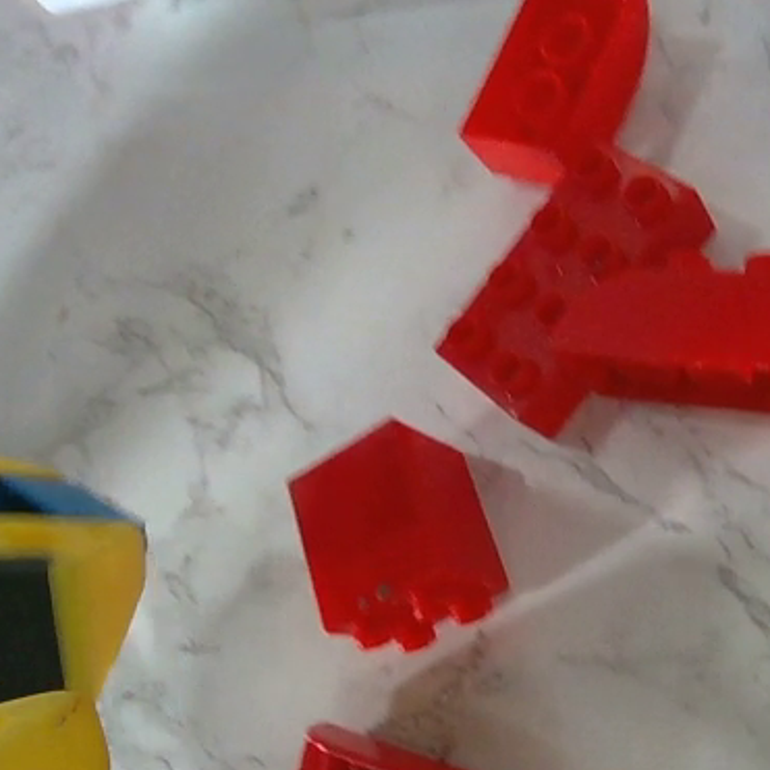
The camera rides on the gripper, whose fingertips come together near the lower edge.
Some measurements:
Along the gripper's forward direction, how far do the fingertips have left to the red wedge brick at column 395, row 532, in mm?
78 mm along the approach axis.
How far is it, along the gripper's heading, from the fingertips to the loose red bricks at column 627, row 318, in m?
Roughly 0.08 m ahead of the tips.
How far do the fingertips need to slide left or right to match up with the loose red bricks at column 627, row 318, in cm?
Should be 2 cm right.
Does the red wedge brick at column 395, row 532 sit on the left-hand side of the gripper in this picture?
Yes
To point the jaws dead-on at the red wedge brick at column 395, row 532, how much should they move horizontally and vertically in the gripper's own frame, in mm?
Move 24 mm left and 21 mm down.
